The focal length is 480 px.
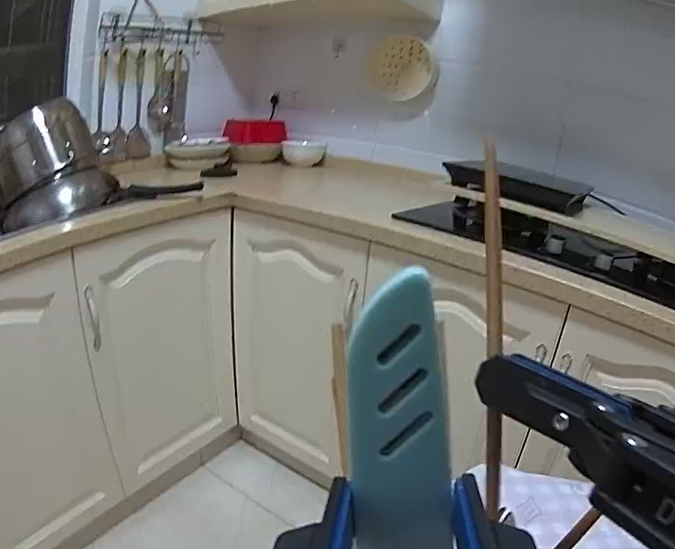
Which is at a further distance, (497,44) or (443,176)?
(443,176)

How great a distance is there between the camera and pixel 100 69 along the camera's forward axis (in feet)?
4.191

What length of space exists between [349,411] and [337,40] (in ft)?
5.430

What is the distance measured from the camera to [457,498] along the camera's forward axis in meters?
0.105

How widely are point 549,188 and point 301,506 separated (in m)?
1.014

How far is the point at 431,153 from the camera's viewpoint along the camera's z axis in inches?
56.37

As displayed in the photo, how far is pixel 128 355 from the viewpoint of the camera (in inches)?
39.97

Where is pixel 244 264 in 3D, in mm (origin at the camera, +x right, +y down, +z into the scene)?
(-232, -29, 1188)

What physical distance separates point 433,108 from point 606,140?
521 mm

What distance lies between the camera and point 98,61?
4.122 ft

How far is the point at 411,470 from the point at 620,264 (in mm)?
945

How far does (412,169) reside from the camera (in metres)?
1.484

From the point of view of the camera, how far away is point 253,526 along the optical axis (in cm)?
112.1

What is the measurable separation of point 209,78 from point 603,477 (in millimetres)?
1800

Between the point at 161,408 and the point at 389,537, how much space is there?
1164 mm

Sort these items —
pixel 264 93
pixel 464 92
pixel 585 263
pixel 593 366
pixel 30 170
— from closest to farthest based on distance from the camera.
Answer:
pixel 593 366 → pixel 585 263 → pixel 30 170 → pixel 464 92 → pixel 264 93

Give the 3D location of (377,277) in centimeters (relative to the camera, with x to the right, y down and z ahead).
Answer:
(8.0, 0.7, 96.0)

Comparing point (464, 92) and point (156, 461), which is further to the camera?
point (464, 92)

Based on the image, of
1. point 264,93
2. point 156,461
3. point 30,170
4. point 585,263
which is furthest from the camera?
point 264,93

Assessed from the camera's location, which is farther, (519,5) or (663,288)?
(519,5)

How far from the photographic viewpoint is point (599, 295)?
69.5 cm

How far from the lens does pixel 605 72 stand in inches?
41.90

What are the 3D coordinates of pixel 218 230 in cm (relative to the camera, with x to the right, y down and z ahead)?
(-29.1, -11.4, 115.7)
